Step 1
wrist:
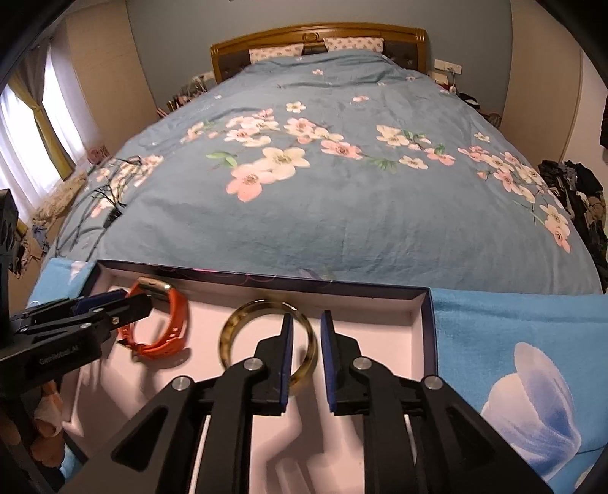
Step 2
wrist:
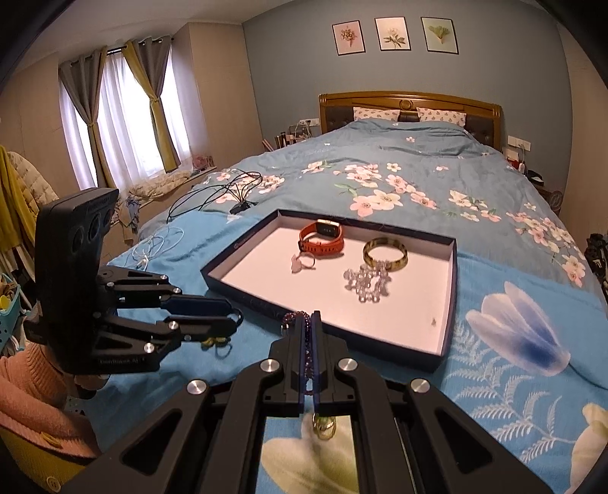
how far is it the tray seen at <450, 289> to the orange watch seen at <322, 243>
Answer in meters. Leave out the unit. 0.178
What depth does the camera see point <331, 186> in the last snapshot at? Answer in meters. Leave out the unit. 0.637
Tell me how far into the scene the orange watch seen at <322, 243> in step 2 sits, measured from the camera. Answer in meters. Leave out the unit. 0.320
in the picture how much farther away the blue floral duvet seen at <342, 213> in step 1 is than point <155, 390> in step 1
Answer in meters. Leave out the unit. 0.177
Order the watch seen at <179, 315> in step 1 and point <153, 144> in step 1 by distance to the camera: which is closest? watch seen at <179, 315> in step 1
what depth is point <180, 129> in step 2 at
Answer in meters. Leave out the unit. 2.129
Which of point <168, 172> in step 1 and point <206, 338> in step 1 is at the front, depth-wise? point <206, 338> in step 1
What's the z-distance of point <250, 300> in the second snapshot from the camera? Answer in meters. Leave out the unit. 0.251
